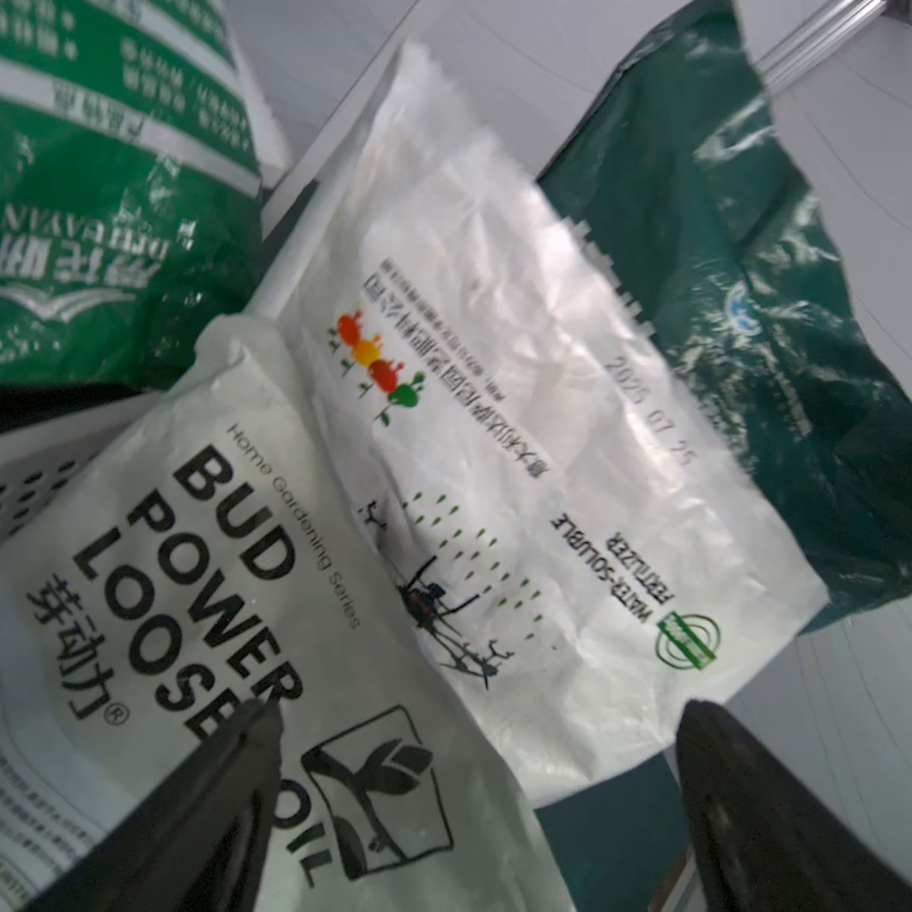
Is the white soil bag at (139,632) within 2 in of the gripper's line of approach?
No

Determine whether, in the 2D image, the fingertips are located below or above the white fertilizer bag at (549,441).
Below

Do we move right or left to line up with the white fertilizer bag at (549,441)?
Right

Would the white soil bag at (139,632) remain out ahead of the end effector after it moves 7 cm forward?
No

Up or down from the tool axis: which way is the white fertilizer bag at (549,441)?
Up

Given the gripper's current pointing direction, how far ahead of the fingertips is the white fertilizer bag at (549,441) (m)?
0.060 m

